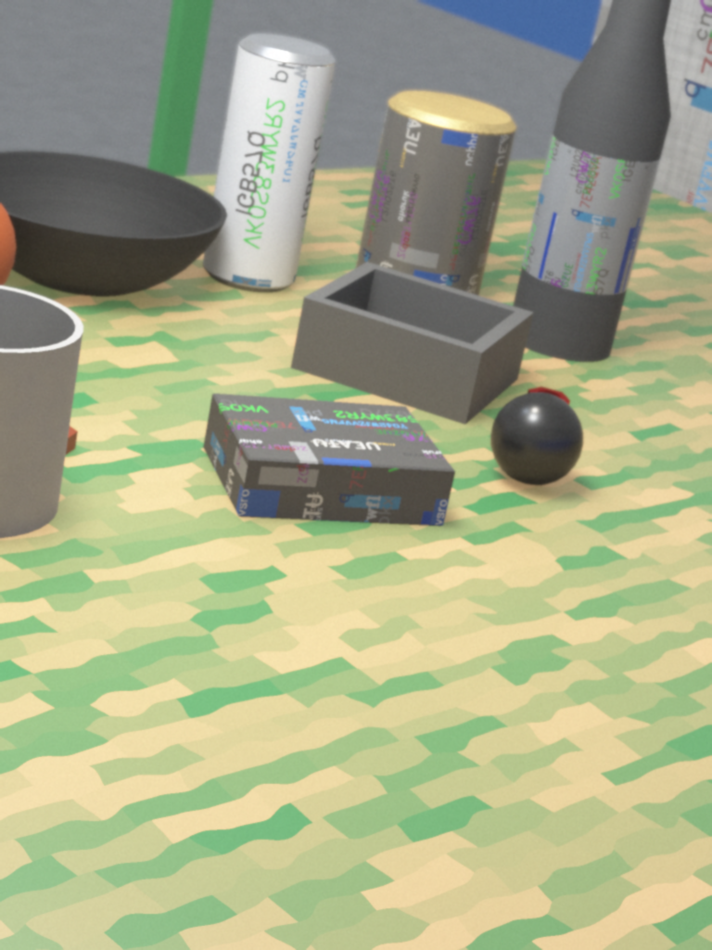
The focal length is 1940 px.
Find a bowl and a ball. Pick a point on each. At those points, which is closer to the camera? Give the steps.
Bowl: at (103, 210), depth: about 109.2 cm
Ball: at (537, 439), depth: about 87.0 cm
Depths: 87.0 < 109.2
Closer to the camera: ball
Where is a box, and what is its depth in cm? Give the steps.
Pixel: (326, 461)
Edge pixels: (206, 453), (454, 470)
Size in the image = sqrt((454 - 206)^2 + (470 - 453)^2) = 249 px
Physical size: about 11.1 cm
Depth = focal length * physical size / size in the image = 1940 * 11.1 / 249 = 86.5 cm
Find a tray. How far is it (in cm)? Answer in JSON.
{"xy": [409, 350], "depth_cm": 95.0}
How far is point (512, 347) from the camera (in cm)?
99.2
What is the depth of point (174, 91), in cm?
357.5
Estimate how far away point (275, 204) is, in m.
1.055
